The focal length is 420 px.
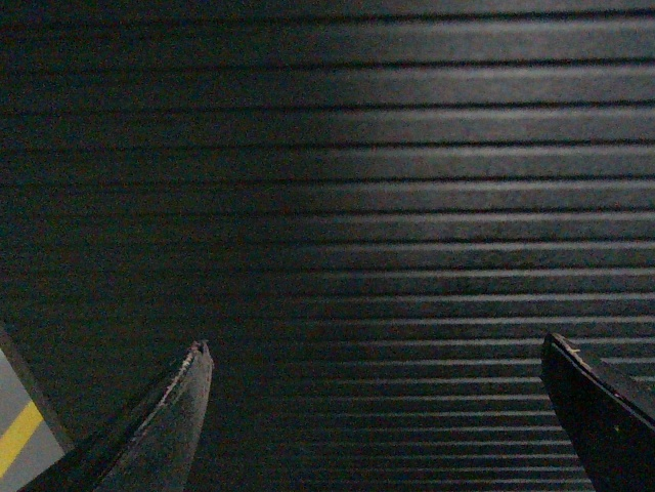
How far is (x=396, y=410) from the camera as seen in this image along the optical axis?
37.3cm

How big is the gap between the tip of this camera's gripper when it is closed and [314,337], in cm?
23.3

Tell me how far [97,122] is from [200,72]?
0.071 meters

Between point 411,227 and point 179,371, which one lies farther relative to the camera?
point 411,227

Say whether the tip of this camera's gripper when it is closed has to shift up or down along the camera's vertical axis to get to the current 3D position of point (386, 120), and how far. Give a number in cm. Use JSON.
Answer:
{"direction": "up", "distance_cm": 10.2}

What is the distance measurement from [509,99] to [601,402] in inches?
8.13

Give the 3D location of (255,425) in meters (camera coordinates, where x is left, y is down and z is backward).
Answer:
(0.076, 0.160, -0.380)

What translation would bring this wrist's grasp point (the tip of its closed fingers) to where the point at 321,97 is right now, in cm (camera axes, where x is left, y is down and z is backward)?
(1.8, -11.3, -13.7)

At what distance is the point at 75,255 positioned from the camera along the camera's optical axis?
28.8 centimetres

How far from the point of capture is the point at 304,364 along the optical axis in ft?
1.121

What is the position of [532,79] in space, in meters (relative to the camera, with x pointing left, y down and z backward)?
(-0.112, -0.100, -0.233)

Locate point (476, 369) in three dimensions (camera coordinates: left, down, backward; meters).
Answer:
(-0.118, 0.098, -0.345)

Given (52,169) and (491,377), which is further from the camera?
(491,377)

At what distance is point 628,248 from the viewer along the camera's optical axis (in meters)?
0.288

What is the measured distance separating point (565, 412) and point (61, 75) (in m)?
0.284

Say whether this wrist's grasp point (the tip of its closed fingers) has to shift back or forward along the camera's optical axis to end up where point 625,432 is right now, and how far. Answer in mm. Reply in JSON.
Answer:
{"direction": "back", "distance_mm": 27}

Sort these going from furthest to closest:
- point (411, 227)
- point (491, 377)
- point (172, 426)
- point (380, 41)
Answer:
point (491, 377) → point (411, 227) → point (380, 41) → point (172, 426)

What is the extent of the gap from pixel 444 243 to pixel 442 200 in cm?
3.5

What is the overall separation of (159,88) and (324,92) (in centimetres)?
9.5

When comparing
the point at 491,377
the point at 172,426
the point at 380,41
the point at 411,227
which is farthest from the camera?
the point at 491,377

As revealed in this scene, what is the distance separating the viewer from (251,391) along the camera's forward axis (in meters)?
0.355

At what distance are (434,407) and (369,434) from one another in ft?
0.224

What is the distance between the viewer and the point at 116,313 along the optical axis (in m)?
0.311

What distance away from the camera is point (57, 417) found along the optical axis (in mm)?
370

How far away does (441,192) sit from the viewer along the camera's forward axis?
0.268 meters

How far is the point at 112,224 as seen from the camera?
27.6 cm
